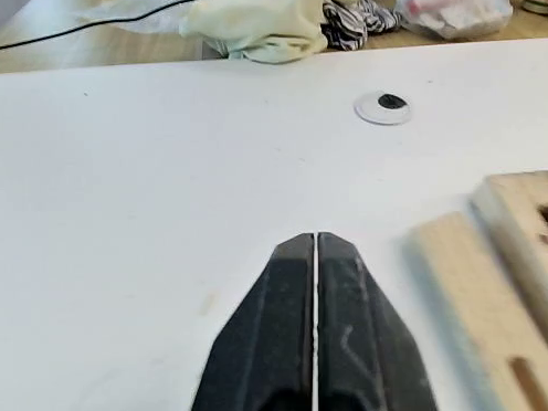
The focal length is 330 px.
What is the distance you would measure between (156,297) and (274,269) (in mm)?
166

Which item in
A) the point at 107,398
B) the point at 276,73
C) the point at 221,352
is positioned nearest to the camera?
the point at 221,352

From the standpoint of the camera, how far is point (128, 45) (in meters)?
0.484

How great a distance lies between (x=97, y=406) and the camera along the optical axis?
179mm

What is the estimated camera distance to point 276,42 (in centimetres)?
40.9

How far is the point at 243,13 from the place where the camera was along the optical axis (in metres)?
0.404

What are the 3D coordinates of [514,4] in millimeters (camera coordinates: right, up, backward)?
(425, 356, -558)

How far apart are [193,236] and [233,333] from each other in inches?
7.45

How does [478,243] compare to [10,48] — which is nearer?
[478,243]

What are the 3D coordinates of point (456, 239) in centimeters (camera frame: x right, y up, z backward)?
(11.9, -2.2, -20.8)

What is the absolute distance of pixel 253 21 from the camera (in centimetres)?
40.2

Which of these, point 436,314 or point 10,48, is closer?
point 436,314

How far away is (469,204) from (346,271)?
22.3cm

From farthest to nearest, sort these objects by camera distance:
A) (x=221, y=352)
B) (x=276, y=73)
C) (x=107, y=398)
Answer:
(x=276, y=73)
(x=107, y=398)
(x=221, y=352)

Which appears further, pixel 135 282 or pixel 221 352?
pixel 135 282

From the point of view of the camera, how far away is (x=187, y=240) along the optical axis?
0.802 feet

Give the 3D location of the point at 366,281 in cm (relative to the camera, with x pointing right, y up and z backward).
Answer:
(2.0, -1.6, -6.9)

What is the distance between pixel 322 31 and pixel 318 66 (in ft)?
0.301

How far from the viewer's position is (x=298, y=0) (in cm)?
40.3

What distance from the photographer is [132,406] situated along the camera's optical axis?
17.7cm

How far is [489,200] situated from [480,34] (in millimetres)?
395

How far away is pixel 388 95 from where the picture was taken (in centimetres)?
35.5

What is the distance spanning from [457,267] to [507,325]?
39mm
